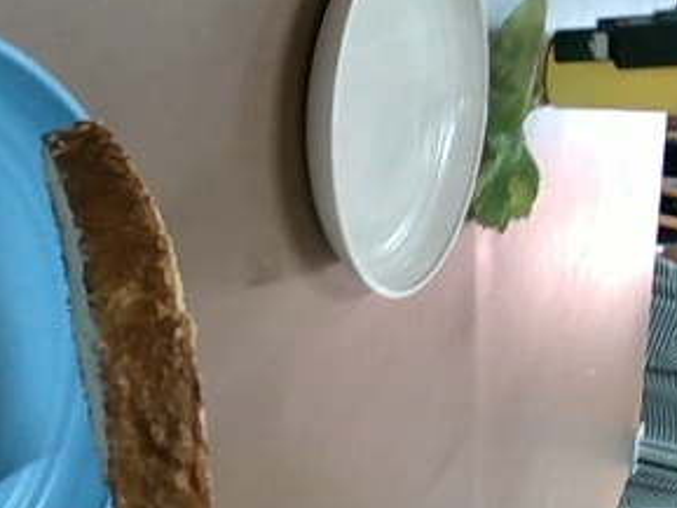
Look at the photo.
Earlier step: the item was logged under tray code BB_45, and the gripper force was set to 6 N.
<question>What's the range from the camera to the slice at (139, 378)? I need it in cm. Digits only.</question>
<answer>12.9</answer>
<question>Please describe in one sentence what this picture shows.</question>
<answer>A browned slice of what appears to be bread is seen over the edge of a blue plate, with an empty pale dish, a leafy green item and a yellow and black object on the table beyond.</answer>
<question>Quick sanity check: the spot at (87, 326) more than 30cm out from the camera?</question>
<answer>no</answer>
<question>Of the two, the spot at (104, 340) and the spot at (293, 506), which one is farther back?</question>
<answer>spot at (293, 506)</answer>
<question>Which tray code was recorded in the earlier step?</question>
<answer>Tray code BB_45</answer>
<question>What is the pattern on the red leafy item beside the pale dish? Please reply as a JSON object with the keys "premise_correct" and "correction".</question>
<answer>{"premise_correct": false, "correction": "The leafy item beside the pale dish is green, not red."}</answer>
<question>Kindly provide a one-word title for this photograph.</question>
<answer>Tableware</answer>
